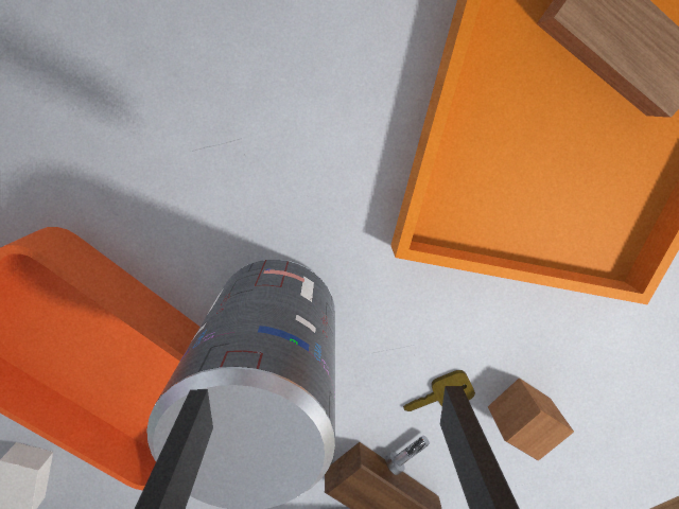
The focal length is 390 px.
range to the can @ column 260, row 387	140 mm.
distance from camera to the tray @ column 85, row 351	260 mm.
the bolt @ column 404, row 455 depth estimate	290 mm.
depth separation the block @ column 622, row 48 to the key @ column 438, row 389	95 mm.
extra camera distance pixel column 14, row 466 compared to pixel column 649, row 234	48 mm.
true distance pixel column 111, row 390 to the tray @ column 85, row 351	35 mm.
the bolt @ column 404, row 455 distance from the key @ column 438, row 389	60 mm.
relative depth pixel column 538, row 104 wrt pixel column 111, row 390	-68 mm.
